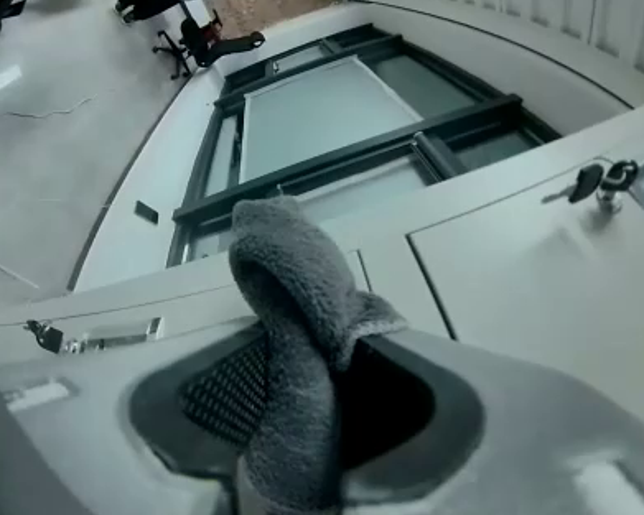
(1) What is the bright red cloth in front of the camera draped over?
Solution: The cloth is grey, not bright red.
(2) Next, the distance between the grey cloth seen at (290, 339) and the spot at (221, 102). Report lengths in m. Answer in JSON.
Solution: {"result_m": 3.02}
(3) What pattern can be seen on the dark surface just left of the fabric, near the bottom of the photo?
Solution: It has a mesh-like pattern of small, closely spaced dots or holes.
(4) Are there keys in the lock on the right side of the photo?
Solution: Yes, keys are hanging from a lock on the right.
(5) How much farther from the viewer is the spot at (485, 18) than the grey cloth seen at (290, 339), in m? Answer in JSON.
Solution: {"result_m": 0.93}
